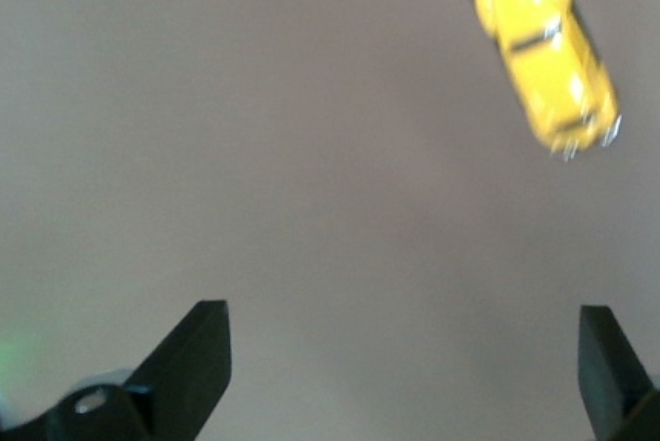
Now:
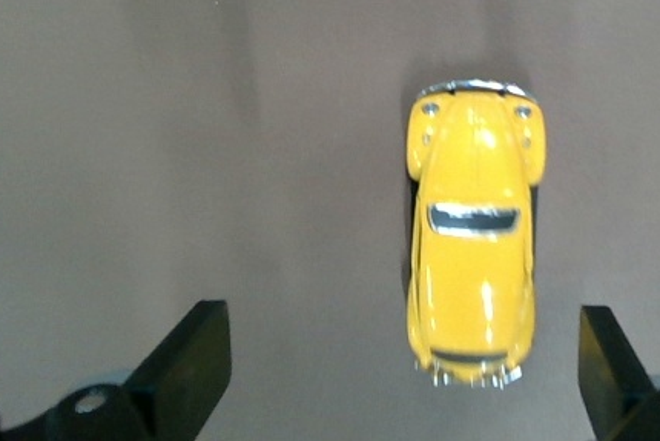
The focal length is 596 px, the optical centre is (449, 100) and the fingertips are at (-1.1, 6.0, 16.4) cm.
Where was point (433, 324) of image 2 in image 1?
[551, 112]
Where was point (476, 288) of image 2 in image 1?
[562, 81]
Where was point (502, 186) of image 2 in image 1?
[552, 13]
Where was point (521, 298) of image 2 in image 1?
[593, 77]
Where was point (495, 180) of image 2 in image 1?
[541, 14]
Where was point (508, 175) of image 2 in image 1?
[554, 7]
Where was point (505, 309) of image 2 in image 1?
[586, 86]
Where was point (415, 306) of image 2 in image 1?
[536, 112]
